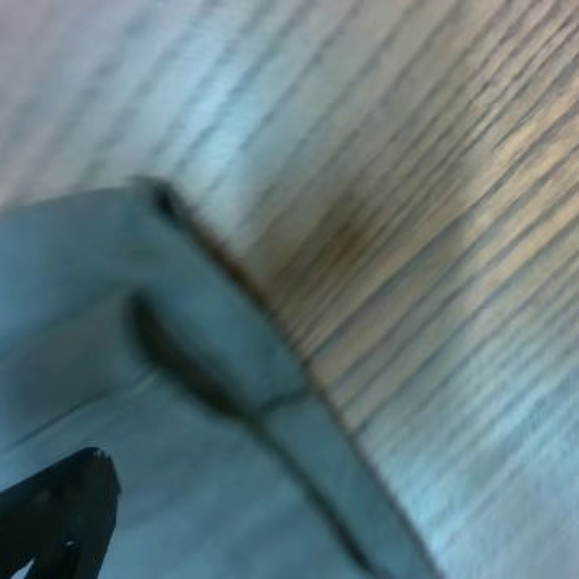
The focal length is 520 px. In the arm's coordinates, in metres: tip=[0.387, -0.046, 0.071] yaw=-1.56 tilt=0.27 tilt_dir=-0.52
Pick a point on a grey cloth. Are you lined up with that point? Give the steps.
Grey cloth: pixel (58, 335)
Spot straight below the gripper: (328, 357)
Error right in the picture: about -0.079 m
Error up in the picture: about 0.009 m
Picture right, in the arm's axes = (cos(yaw), sin(yaw)) = (cos(-1.56), sin(-1.56)) = (0.011, -1.000)
Picture up, in the arm's axes = (-sin(yaw), cos(yaw)) = (1.000, 0.011)
Move = error right * picture right + error up * picture up = -0.079 * (0.011, -1.000) + 0.009 * (1.000, 0.011) = (0.008, 0.079) m
Goal = tip + move = (0.387, -0.046) + (0.008, 0.079) = (0.395, 0.033) m
Distance to move = sqrt(0.008^2 + 0.079^2) = 0.079 m
Lined up (within 0.02 m)? 0.079 >= 0.02, so no
